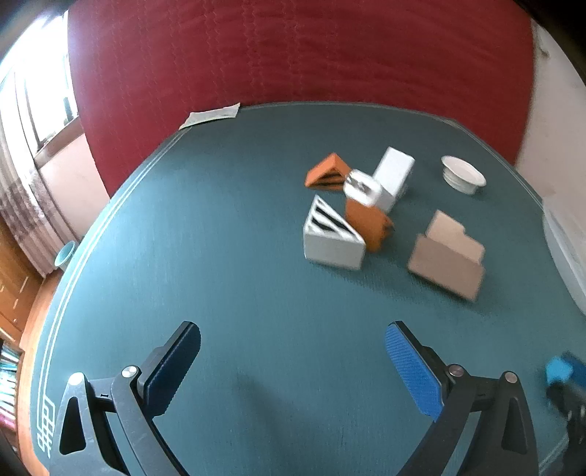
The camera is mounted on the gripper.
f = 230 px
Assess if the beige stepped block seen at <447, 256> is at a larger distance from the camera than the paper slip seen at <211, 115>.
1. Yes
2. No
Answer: 2.
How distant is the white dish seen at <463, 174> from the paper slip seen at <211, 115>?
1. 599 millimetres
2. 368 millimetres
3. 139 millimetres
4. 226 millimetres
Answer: 1.
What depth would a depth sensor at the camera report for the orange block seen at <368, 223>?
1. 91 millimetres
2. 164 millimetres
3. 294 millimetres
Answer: 2.
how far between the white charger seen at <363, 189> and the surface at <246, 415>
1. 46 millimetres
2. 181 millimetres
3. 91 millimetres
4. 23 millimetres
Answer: 2.
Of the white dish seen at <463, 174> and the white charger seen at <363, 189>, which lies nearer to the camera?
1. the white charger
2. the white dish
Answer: 1.
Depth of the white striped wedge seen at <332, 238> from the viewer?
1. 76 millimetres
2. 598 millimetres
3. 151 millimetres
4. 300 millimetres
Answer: 3.
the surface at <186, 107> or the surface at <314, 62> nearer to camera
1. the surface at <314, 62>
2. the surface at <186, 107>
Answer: 1.
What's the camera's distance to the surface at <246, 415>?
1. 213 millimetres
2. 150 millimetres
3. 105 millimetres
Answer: 3.
